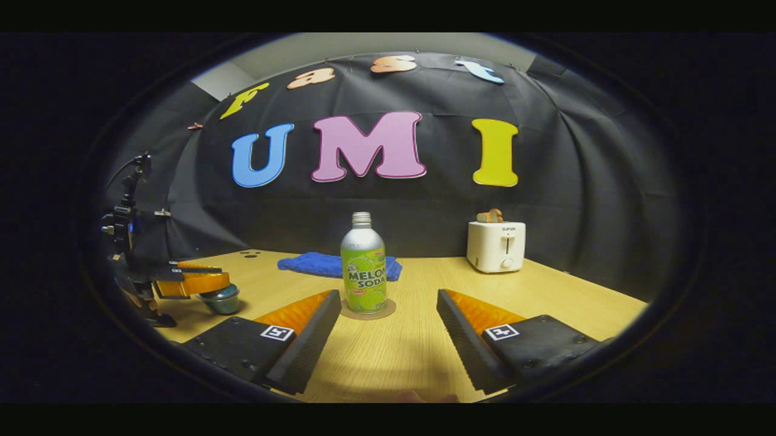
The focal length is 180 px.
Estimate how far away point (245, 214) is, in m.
0.59
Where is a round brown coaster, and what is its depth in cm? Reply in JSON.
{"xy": [365, 317], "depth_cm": 24.2}
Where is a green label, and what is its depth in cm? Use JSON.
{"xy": [362, 261], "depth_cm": 24.1}
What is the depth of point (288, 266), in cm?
44.2
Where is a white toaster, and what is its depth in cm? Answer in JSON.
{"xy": [497, 238], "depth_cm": 37.7}
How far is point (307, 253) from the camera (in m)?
0.58
